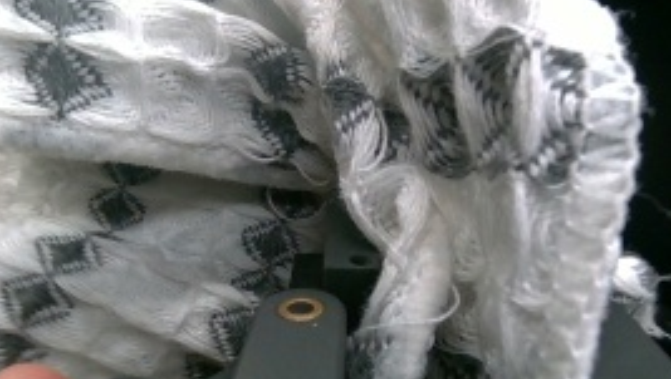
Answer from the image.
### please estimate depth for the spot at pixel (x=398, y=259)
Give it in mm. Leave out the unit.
80

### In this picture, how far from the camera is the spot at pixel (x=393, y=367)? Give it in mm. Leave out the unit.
76

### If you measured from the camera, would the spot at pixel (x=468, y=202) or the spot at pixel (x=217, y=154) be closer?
spot at pixel (x=468, y=202)

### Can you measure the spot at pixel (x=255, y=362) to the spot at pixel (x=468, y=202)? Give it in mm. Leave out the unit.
36

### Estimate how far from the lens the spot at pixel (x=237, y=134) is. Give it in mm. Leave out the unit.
101

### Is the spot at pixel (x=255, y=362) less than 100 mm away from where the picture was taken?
yes

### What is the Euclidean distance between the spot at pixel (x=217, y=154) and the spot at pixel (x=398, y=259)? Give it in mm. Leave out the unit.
41

